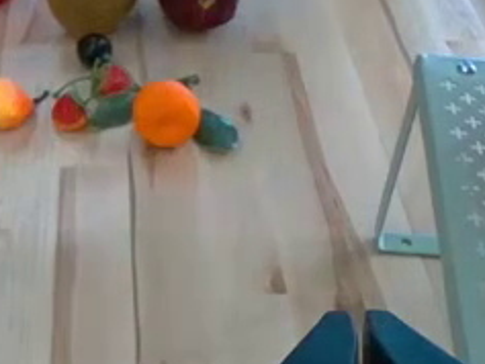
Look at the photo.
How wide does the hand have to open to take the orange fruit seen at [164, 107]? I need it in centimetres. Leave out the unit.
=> 4.2
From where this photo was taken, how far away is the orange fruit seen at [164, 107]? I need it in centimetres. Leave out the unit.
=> 42.5
